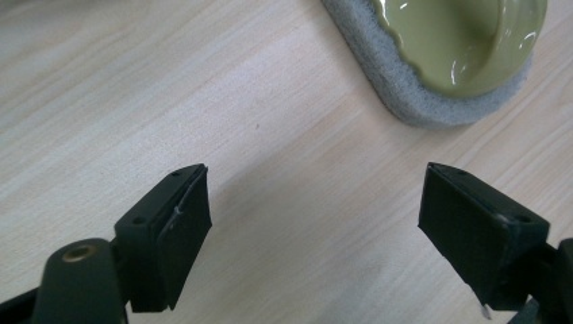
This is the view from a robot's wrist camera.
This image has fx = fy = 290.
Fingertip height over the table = 2.8 cm
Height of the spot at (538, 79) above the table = 0.0 cm
